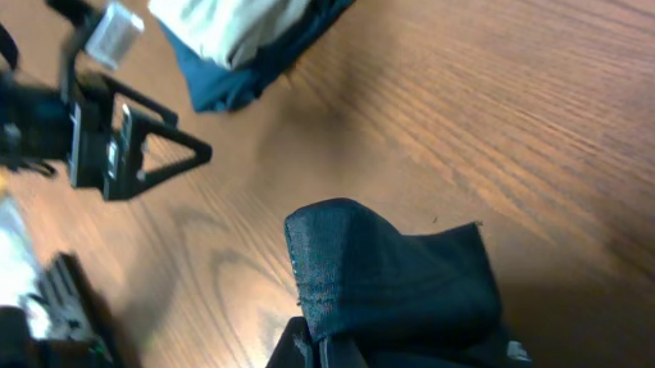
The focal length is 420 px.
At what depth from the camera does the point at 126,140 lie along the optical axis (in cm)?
27.8

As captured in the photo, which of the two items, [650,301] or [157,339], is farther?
[157,339]

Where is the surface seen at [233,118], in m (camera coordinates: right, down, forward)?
(-0.126, -0.088, 0.559)

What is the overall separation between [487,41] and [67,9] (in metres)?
0.372

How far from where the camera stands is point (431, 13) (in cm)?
47.5

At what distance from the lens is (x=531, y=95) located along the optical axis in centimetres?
38.7

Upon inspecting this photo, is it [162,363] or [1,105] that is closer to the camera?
[1,105]

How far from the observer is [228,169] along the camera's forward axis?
52.7cm

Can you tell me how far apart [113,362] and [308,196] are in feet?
0.985

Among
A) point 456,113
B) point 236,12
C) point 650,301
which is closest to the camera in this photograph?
point 650,301

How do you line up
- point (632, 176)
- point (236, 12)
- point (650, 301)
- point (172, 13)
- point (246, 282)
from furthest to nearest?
point (172, 13)
point (236, 12)
point (246, 282)
point (632, 176)
point (650, 301)

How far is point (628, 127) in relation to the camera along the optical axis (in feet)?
1.116

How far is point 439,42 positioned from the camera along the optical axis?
45.5cm

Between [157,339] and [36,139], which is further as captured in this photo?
[157,339]

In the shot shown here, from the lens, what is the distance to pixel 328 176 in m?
0.453

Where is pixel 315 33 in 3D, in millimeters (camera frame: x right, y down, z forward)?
(-15, -192, 538)

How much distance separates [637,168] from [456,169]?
135mm

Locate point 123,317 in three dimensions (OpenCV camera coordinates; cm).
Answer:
(-25.8, 16.9, 51.1)

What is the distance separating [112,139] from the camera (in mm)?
289

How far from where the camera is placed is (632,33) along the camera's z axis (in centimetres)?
36.7

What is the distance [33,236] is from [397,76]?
2.112ft

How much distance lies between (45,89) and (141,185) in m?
0.095

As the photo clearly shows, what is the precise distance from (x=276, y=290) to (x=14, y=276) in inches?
20.46
